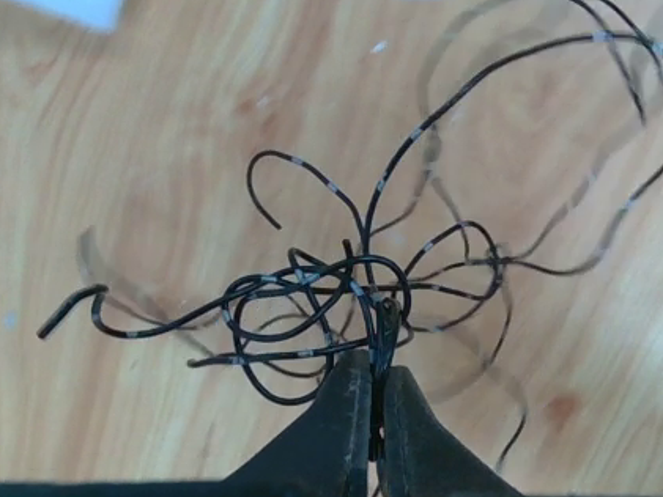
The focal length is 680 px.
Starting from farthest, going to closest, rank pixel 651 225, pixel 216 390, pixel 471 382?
pixel 216 390 > pixel 471 382 > pixel 651 225

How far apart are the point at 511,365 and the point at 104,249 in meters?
0.18

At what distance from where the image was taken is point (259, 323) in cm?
29.3

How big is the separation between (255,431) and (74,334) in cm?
9.3

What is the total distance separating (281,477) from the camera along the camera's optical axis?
80 mm

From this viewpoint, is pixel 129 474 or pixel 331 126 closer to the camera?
pixel 331 126

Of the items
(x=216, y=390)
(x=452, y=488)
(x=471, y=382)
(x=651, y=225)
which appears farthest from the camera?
(x=216, y=390)

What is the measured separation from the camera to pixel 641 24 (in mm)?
245

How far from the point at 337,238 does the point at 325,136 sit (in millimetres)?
41

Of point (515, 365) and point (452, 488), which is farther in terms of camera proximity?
point (515, 365)

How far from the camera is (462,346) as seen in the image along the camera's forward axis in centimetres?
27.6

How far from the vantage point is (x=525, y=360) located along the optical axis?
0.27 meters

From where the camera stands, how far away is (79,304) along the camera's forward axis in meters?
0.31

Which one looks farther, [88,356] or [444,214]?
[88,356]

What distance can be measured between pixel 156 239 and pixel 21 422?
0.12m

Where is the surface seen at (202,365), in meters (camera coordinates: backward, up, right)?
(-0.301, -0.052, -0.056)

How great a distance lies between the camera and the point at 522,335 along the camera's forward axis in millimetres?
270

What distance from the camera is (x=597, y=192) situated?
0.26 m

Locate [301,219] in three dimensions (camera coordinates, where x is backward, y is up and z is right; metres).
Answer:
(-0.283, 0.012, -0.012)

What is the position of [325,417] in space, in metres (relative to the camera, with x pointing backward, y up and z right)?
(-0.105, -0.026, -0.001)

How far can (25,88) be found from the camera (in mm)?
301

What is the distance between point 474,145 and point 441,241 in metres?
0.04

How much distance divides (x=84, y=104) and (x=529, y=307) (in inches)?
7.99
